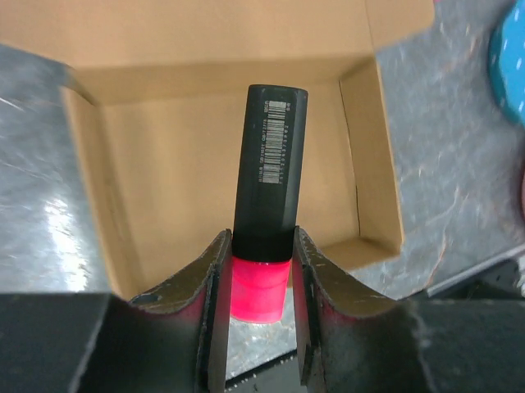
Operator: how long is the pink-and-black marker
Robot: 9.7 centimeters
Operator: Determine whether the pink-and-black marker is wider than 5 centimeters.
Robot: No
